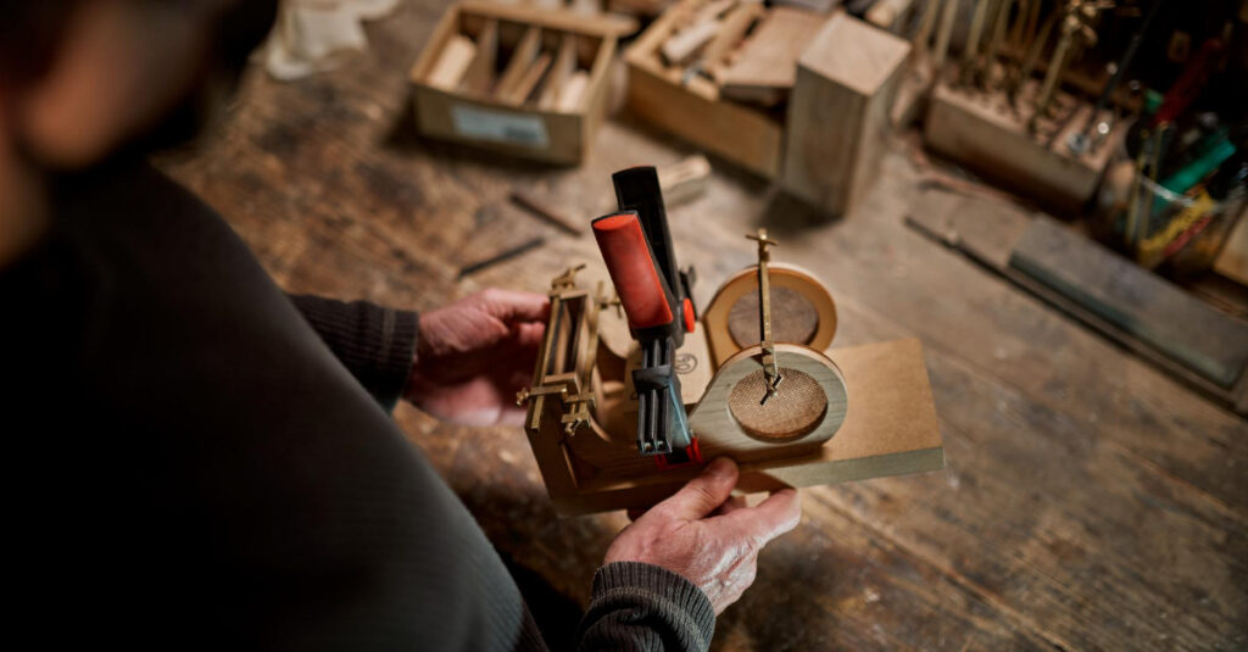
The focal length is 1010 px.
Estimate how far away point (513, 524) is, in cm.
80.3
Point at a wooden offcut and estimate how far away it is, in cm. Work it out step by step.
Pixel: (840, 111)
Edges: (818, 206), (863, 23)
Size in the image = sqrt((863 - 818)^2 + (206 - 23)^2) = 188 px
Real size: about 17.0 cm
Depth = focal length * real size / size in the image = 1010 * 17.0 / 188 = 91.3 cm
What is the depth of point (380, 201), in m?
1.040
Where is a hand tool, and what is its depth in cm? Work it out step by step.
Pixel: (648, 306)
Edges: (631, 168), (672, 461)
Size in the image = sqrt((672 - 631)^2 + (461 - 168)^2) = 296 px
Real size: about 18.6 cm
Depth = focal length * real size / size in the image = 1010 * 18.6 / 296 = 63.5 cm
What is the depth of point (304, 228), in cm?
101.7
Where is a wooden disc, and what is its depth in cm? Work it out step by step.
Pixel: (785, 311)
Edges: (702, 321), (835, 304)
Size in the image = sqrt((835 - 702)^2 + (321 - 304)^2) = 134 px
Real size: about 9.3 cm
Depth = focal length * real size / size in the image = 1010 * 9.3 / 134 = 70.1 cm
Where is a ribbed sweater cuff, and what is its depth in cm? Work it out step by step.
Pixel: (656, 600)
Edges: (594, 574), (714, 624)
Size in the image = sqrt((714 - 594)^2 + (624 - 574)^2) = 130 px
Real size: about 8.0 cm
Depth = focal length * real size / size in the image = 1010 * 8.0 / 130 = 62.2 cm
